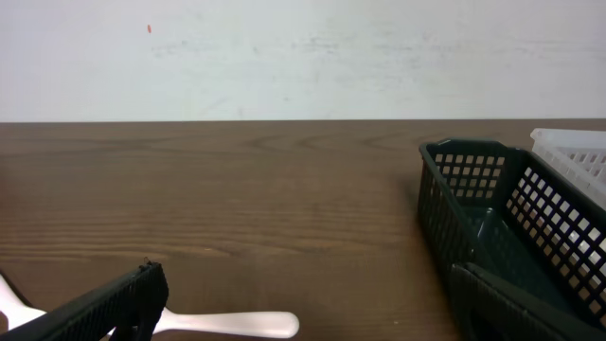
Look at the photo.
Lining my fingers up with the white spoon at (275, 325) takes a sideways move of 2.4 cm left.
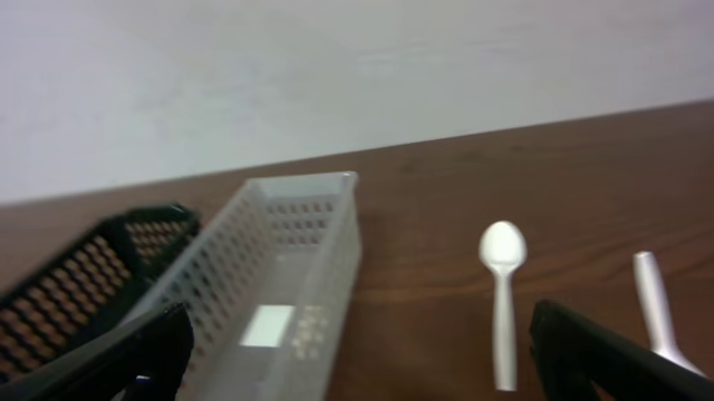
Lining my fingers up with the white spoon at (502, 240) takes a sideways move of 14.3 cm right.
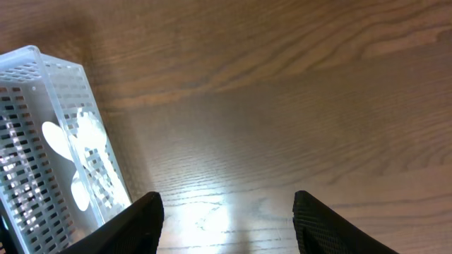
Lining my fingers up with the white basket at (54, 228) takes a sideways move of 26.4 cm left.
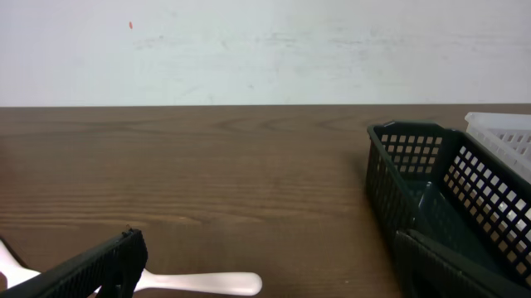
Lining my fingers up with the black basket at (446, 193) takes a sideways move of 23.7 cm right.
